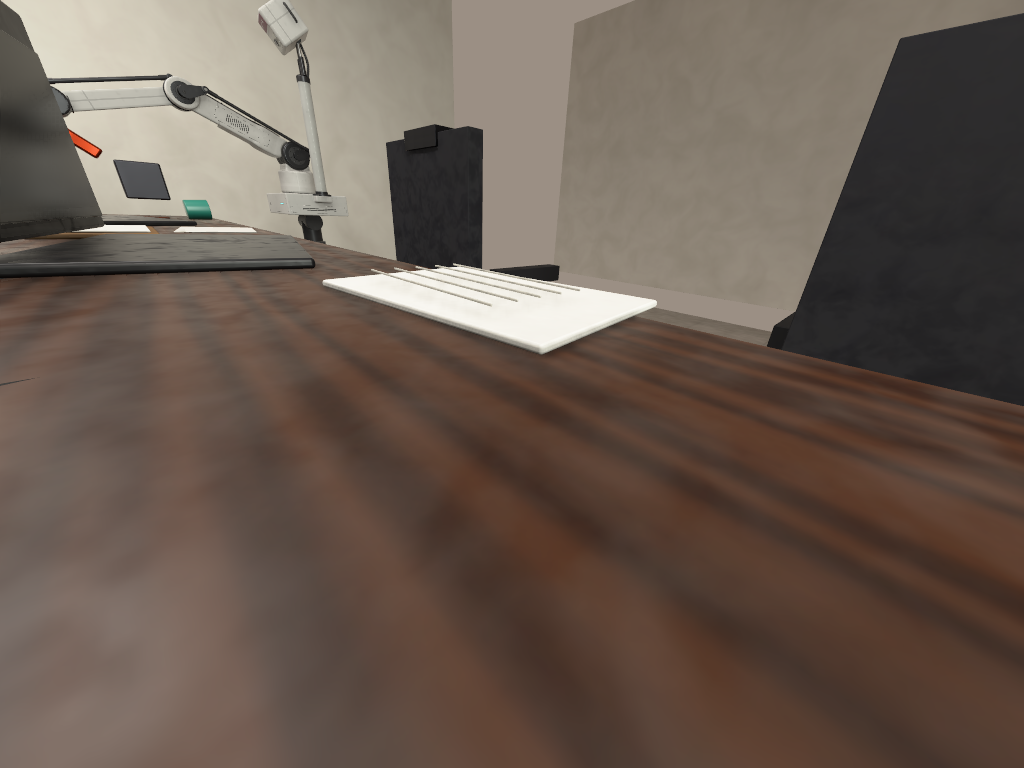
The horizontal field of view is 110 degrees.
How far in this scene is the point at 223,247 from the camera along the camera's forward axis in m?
0.607

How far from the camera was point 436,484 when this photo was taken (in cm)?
12.6

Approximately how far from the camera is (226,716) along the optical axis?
6.7 centimetres

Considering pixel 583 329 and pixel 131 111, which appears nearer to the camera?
pixel 583 329

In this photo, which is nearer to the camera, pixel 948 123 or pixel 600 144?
pixel 948 123

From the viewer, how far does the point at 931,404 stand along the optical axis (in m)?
0.202

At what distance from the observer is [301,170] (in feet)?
6.361

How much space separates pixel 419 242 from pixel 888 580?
1530 mm

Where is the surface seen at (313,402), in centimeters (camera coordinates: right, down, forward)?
(-9.7, 0.9, 17.5)

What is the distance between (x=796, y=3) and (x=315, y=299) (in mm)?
5562

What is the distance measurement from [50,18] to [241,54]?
100.0cm

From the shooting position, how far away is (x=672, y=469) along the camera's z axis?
13.9 cm

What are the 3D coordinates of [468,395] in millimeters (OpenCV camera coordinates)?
(-23, 6, 188)

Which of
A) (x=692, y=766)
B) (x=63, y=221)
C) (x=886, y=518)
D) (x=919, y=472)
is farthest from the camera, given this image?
(x=63, y=221)

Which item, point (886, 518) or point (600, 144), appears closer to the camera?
point (886, 518)

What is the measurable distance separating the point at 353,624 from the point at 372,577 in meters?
0.012

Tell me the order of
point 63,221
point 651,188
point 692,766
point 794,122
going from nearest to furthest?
point 692,766 → point 63,221 → point 794,122 → point 651,188

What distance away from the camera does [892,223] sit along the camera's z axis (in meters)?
0.525

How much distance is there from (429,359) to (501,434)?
9.7 centimetres

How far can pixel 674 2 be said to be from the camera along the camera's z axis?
4123mm

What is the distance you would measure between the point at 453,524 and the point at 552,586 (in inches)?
1.36

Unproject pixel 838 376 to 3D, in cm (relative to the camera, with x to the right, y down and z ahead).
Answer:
(21.3, -0.5, 23.4)

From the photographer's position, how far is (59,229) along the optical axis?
0.572 meters
